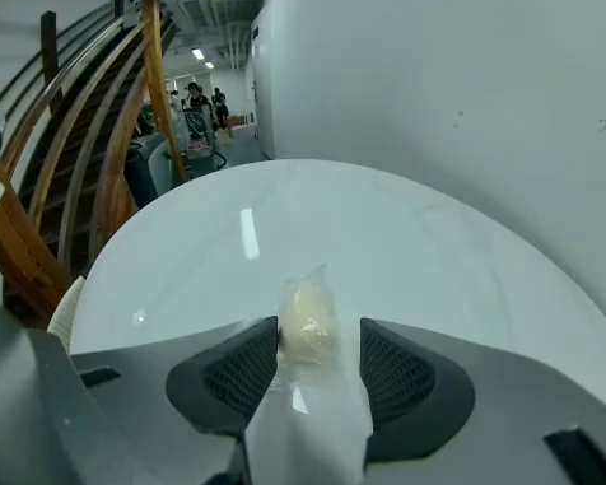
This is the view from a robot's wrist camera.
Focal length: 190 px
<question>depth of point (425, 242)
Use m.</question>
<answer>Approx. 0.217 m.</answer>
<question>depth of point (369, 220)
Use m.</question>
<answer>Approx. 0.255 m.</answer>
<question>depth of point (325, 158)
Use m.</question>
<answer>Approx. 0.924 m.</answer>
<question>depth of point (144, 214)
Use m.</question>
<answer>Approx. 0.296 m.</answer>
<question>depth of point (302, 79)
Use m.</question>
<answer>Approx. 0.940 m.</answer>
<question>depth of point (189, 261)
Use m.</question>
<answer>Approx. 0.214 m.</answer>
